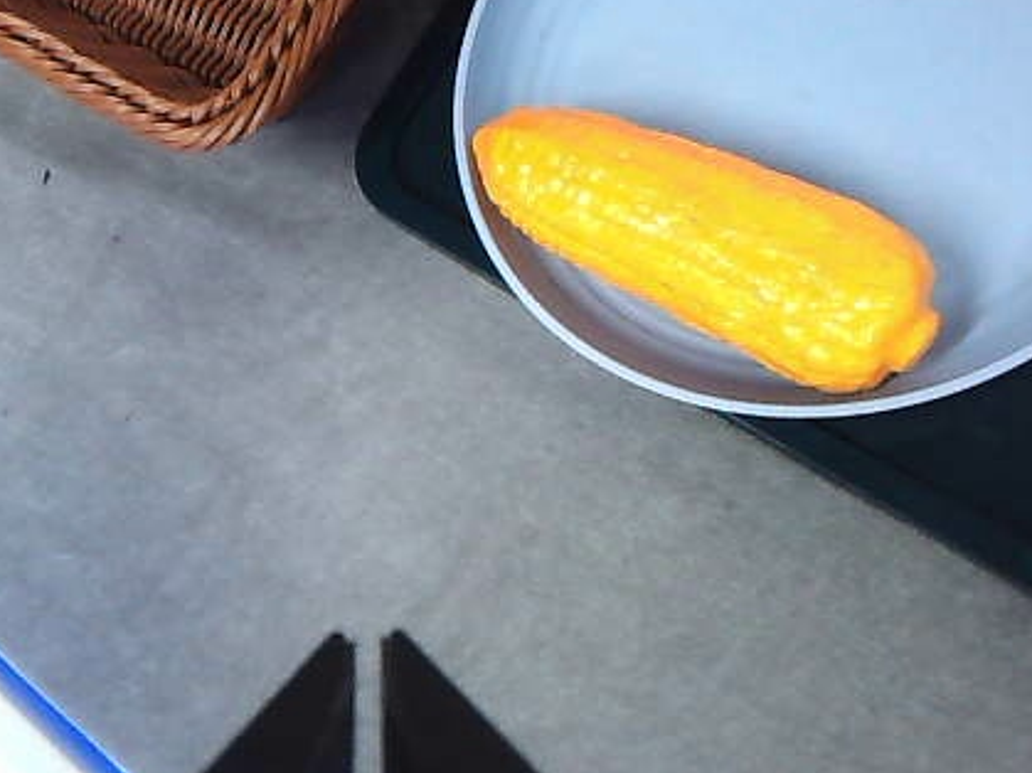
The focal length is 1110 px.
Would the corn sit on the right once the photo is rotated through 180 degrees?

no

Would a small pan to the left move the corn closer to the edge of the picture?

yes

